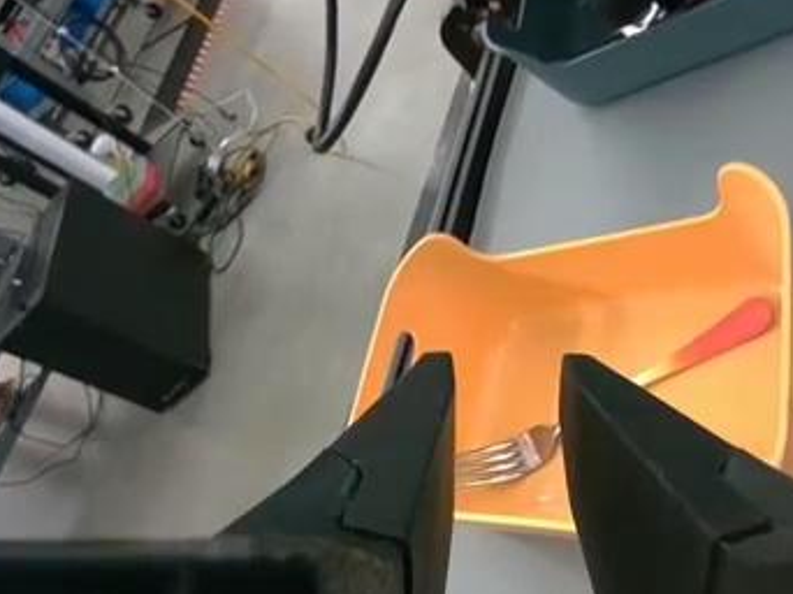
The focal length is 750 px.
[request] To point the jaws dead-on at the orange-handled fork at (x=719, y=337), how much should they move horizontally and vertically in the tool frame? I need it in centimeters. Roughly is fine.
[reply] 12 centimeters right, then 10 centimeters down.
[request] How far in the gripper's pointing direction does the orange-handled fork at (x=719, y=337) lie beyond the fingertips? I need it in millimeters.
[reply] About 209 millimeters.
